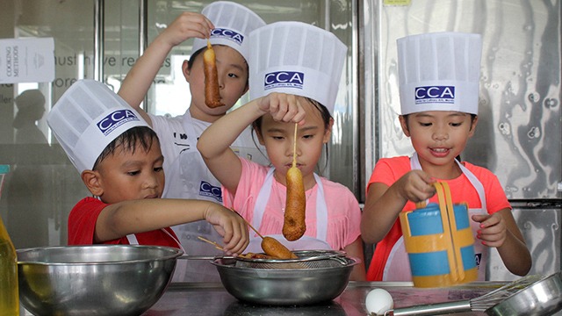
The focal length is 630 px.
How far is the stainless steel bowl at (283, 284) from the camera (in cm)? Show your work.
Opposite edges: (212, 263), (355, 262)
Physical size ≈ 23.2 cm
Apparent size = √((355 - 212)² + (263 - 262)²) = 143 px
Distance from the camera = focal length × physical size / apparent size = 630 × 23.2 / 143 = 102.2 cm
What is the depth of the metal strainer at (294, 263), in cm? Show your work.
Opposite edges: (234, 259), (350, 259)
Physical size ≈ 19.7 cm
Apparent size = 350 - 234 = 116 px
Distance from the camera = focal length × physical size / apparent size = 630 × 19.7 / 116 = 107.0 cm
